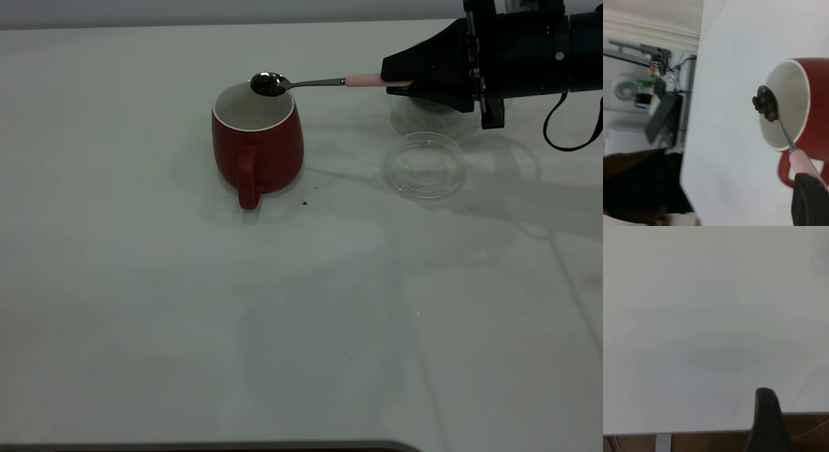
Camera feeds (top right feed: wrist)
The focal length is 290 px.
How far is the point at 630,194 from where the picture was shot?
207.8cm

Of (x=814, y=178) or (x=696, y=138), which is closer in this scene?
(x=814, y=178)

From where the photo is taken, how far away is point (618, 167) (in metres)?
2.194

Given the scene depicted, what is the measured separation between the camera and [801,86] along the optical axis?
0.827ft

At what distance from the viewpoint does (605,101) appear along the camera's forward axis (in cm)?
276.8

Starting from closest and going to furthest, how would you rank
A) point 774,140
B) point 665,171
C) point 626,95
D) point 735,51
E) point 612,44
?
point 774,140, point 735,51, point 612,44, point 665,171, point 626,95

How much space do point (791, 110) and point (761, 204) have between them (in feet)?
0.682

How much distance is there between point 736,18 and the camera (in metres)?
0.578

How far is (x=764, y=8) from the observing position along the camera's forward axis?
473 mm

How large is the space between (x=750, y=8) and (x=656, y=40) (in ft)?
1.213

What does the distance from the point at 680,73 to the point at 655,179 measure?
1113 mm

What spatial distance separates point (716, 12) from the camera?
0.703 m

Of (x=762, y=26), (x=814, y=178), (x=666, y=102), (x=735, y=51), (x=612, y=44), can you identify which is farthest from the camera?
(x=612, y=44)

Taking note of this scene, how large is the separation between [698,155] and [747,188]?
281 millimetres

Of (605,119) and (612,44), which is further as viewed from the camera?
(605,119)

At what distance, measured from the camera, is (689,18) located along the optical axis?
2.640 ft

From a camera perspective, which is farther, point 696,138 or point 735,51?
point 696,138

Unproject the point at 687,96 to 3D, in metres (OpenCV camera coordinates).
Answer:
(-0.127, -0.074, 1.269)

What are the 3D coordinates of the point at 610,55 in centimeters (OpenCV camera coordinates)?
(-58.0, -31.6, 158.7)

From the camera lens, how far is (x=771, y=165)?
40.8cm

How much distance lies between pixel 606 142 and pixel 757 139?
8.450 ft

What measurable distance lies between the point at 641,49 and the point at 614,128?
108.1 centimetres

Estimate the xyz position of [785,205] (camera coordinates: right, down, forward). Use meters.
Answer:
(0.088, 0.118, 0.367)
